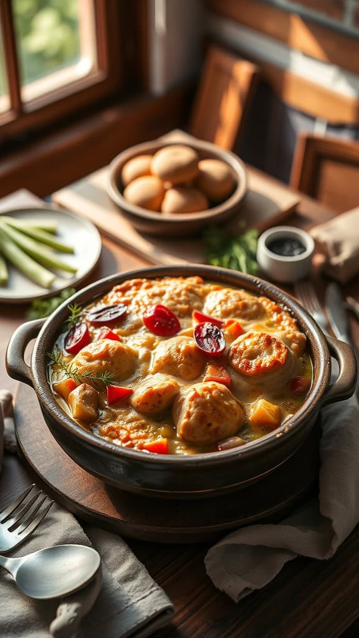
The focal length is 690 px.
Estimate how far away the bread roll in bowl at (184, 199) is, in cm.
254.3
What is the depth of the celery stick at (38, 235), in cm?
248.8
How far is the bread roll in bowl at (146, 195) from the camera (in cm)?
256.6
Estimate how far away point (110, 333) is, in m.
1.788
